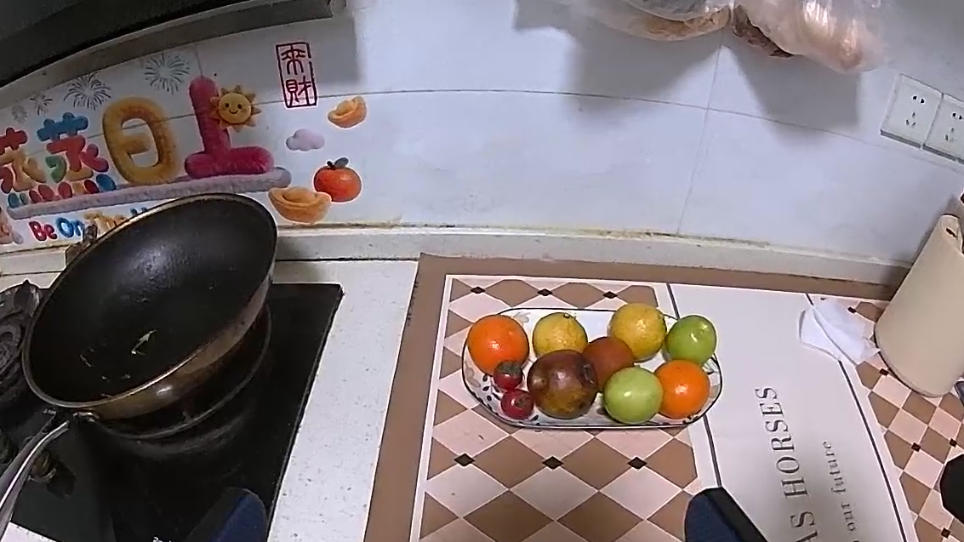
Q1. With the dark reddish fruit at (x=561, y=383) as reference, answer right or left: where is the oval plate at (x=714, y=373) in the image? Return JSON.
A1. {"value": "right"}

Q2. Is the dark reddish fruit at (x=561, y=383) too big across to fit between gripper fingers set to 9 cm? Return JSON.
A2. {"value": false}

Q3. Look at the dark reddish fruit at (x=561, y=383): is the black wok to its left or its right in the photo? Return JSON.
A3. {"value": "left"}

